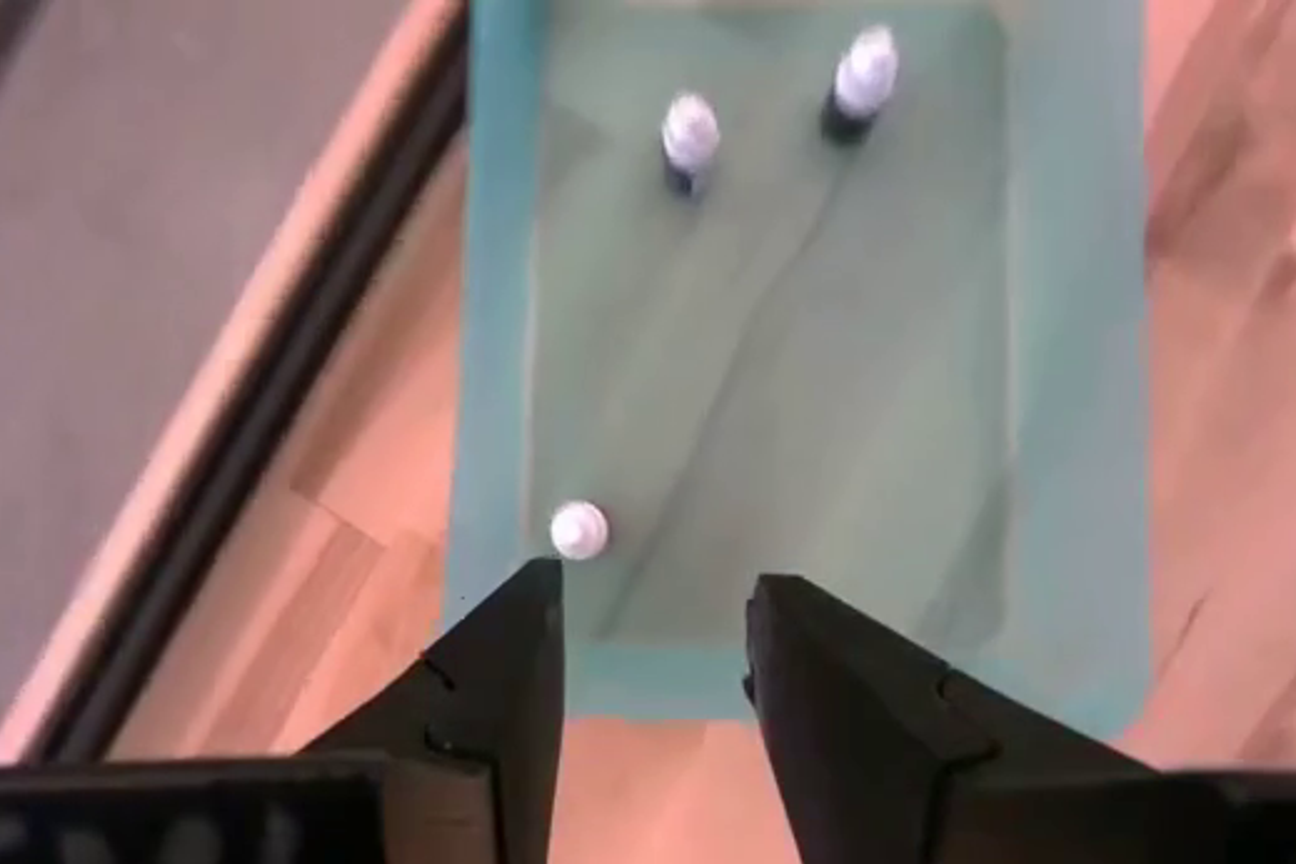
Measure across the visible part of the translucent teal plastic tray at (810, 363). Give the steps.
Real size ≈ 23.8 cm
Edge pixels: (463, 367), (1144, 367)
Apparent size = 1144 - 463 = 681 px
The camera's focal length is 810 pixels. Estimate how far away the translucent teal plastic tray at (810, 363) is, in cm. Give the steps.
Distance = focal length · real size / apparent size = 810 · 23.8 / 681 = 28.3 cm
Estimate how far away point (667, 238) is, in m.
0.292
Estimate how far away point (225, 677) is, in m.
0.299
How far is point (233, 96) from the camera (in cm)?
118.6
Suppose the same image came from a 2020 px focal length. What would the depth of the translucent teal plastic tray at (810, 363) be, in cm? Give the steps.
Distance = focal length · real size / apparent size = 2020 · 23.8 / 681 = 70.6 cm
